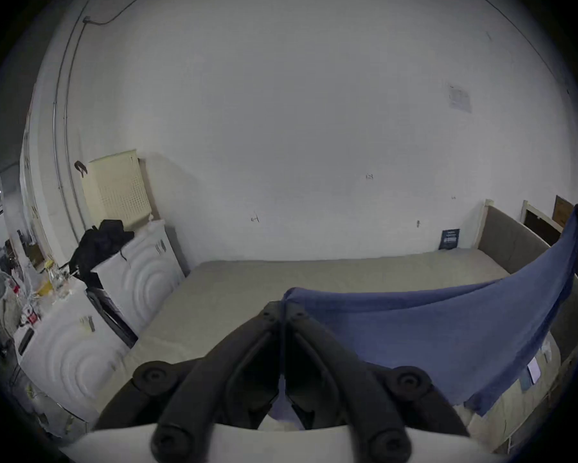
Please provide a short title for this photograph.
Gripper Near Blue Fabric
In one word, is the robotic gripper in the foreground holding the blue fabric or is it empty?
Holding
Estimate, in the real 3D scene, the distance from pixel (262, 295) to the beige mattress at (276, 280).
About 125 millimetres
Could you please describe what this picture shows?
A black gripper is at a piece of blue fabric stretched over a beige, bed-like surface beside a plain pale wall, with white panel-like objects and assorted clutter on the left.
